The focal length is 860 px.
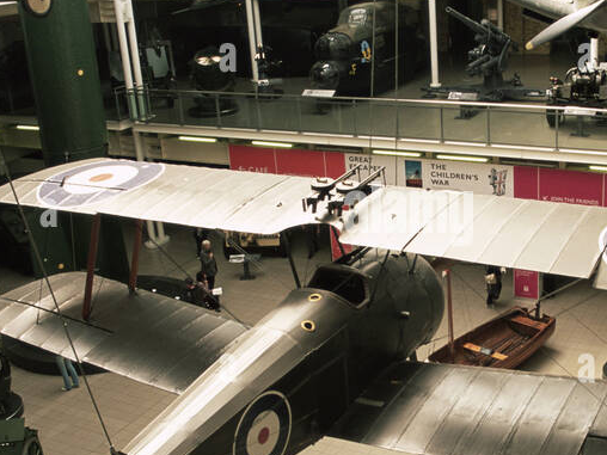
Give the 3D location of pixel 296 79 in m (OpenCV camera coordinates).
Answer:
(-0.12, -4.66, 27.80)

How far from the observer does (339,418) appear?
799 centimetres

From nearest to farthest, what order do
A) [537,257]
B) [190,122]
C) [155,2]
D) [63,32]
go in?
[537,257]
[63,32]
[190,122]
[155,2]

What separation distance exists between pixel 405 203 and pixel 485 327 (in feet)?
28.4

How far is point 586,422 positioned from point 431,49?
51.6 feet

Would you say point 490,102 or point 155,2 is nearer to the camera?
point 490,102

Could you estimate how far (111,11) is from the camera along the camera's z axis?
81.4ft

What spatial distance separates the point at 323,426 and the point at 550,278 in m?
12.6

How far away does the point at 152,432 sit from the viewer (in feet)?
23.6

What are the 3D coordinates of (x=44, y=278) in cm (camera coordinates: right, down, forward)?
(-264, 55, 932)

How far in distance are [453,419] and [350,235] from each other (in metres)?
1.87

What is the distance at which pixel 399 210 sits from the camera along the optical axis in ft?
26.1

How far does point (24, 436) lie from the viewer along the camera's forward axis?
1250 cm

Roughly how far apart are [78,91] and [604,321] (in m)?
11.5

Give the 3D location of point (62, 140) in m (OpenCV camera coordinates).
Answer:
(-4.53, -1.64, 17.31)

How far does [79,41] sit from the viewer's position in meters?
17.2

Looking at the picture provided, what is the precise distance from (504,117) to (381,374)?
10566mm

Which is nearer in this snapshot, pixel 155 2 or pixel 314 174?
pixel 314 174

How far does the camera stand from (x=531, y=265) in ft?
21.4

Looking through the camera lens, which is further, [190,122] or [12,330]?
[190,122]

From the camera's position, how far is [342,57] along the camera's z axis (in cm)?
2240

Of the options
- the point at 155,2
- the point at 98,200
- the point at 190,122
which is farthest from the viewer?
the point at 155,2

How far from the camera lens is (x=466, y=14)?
2828 cm
